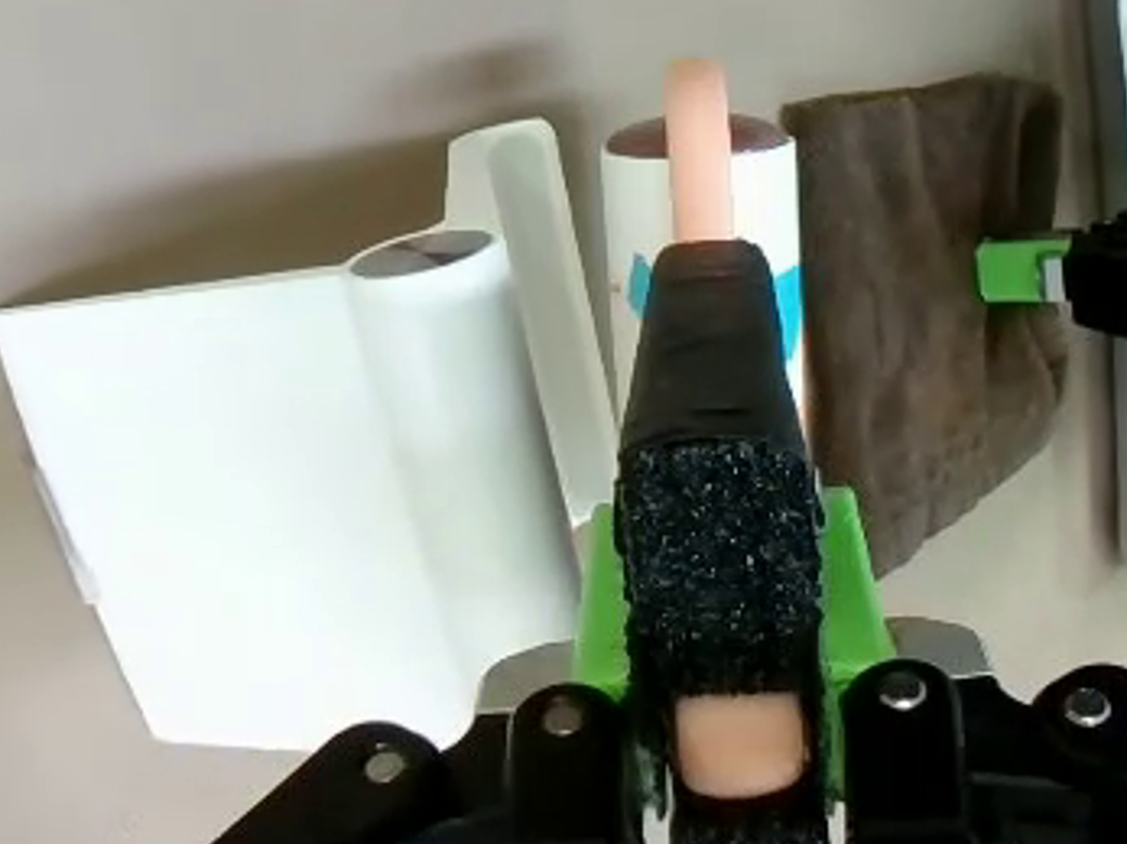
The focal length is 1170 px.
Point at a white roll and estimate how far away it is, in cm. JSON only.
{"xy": [436, 297], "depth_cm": 17.2}
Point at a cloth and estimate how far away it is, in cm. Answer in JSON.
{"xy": [933, 384], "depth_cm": 41.1}
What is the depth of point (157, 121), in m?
0.225
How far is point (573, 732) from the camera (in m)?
0.102
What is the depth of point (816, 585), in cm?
11.4
